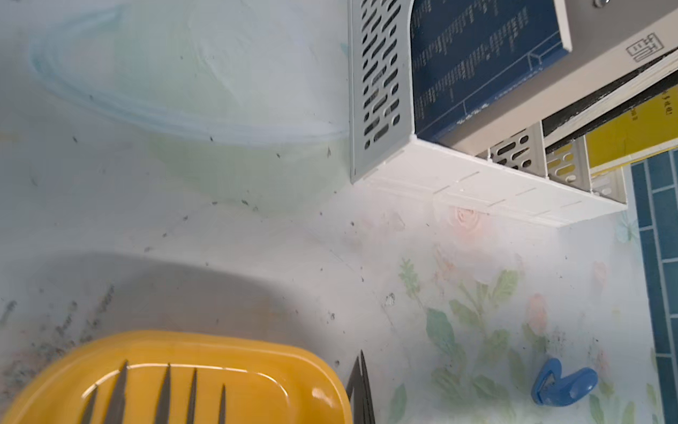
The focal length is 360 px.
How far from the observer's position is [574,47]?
0.658 ft

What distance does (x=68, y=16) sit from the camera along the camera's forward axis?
269 millimetres

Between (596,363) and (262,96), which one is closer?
(262,96)

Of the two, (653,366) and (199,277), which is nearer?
(199,277)

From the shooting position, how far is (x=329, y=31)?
0.37m

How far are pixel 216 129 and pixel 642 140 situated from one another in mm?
431

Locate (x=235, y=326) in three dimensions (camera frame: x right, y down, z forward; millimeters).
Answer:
(-73, 78, 263)

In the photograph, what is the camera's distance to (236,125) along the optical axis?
0.988 ft

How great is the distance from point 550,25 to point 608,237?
501mm

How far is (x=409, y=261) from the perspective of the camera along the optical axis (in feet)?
1.14

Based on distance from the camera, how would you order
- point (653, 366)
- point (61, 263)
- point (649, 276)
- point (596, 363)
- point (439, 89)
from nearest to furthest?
point (61, 263)
point (439, 89)
point (596, 363)
point (653, 366)
point (649, 276)

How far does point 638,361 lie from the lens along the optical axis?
1.690 feet

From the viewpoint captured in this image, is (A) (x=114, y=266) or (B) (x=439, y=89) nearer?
(A) (x=114, y=266)

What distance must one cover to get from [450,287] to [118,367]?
0.28 meters

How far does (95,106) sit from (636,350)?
0.74m

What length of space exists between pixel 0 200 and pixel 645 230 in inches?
35.25

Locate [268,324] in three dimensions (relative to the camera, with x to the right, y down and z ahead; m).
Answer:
(-0.052, 0.080, 0.273)

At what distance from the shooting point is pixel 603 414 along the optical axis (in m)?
0.44

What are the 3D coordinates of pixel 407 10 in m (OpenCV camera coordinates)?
(0.056, -0.146, 0.294)

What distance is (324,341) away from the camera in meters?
0.29

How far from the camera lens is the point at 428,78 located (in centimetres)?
27.8

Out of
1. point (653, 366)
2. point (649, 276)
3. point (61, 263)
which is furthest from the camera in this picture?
point (649, 276)

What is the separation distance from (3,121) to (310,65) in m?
0.21
